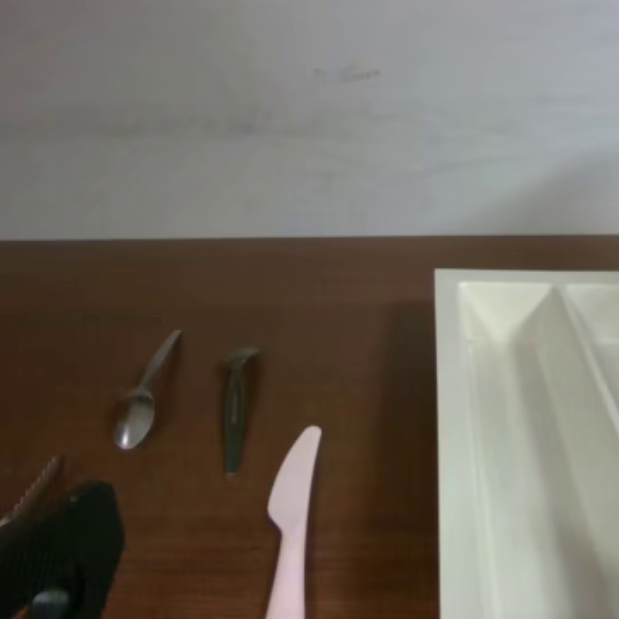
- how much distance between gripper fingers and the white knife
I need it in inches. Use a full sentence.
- The white knife sits 9.0 in from the gripper's fingertips.
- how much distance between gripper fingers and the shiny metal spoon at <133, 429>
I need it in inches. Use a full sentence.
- The shiny metal spoon at <133, 429> sits 12.0 in from the gripper's fingertips.
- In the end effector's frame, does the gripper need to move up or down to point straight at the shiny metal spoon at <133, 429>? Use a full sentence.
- To aim directly at the shiny metal spoon at <133, 429>, the end effector must shift, in its own frame, down.
